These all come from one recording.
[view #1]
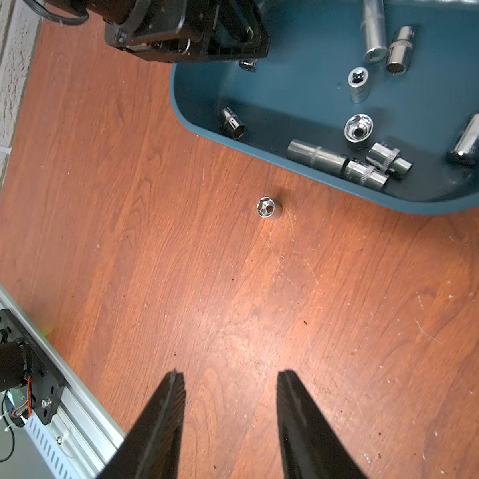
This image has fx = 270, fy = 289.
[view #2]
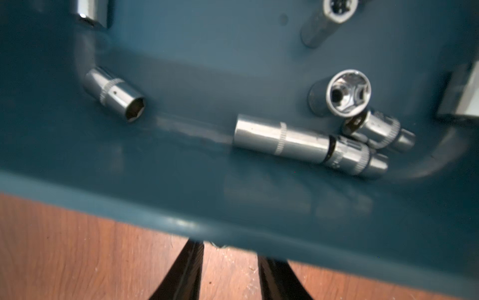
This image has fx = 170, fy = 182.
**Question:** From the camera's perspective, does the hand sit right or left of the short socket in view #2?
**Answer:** right

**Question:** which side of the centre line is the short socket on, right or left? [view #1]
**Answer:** right

